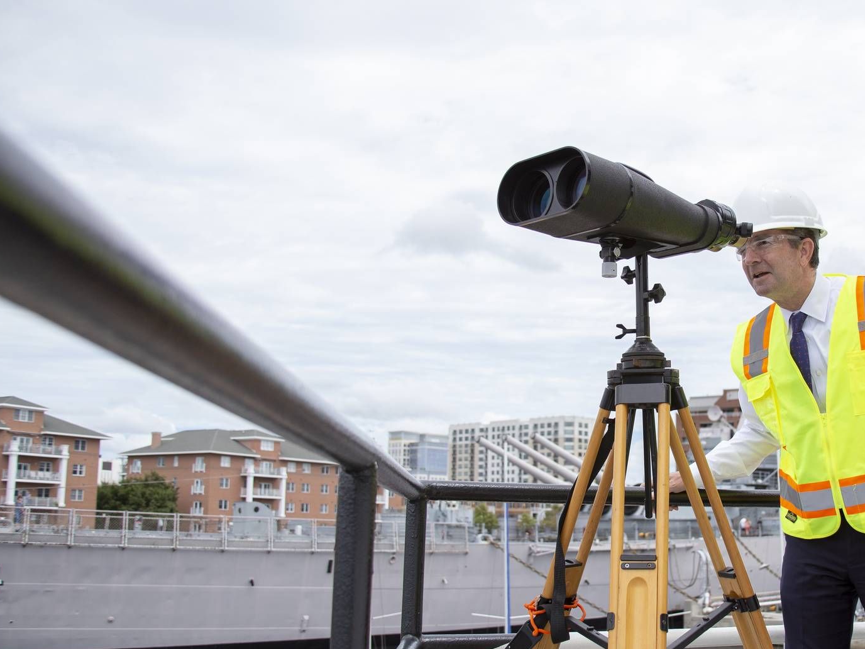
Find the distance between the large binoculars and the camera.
2.25 m
